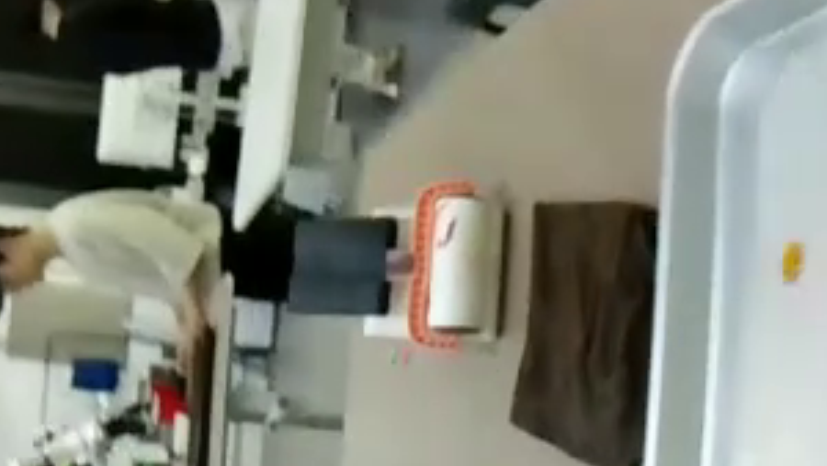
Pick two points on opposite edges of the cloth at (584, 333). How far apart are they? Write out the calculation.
Real size ≈ 16.4 cm
Edges: (575, 455), (594, 205)
Size in the image = sqrt((594 - 575)^2 + (455 - 205)^2) = 251 px
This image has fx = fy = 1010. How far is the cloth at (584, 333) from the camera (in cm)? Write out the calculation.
Distance from the camera = focal length * real size / size in the image = 1010 * 16.4 / 251 = 66.0 cm
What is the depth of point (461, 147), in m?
0.946
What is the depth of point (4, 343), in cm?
500.3
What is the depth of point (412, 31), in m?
4.081
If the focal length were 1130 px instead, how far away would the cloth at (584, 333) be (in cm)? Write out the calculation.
Distance from the camera = focal length * real size / size in the image = 1130 * 16.4 / 251 = 73.8 cm
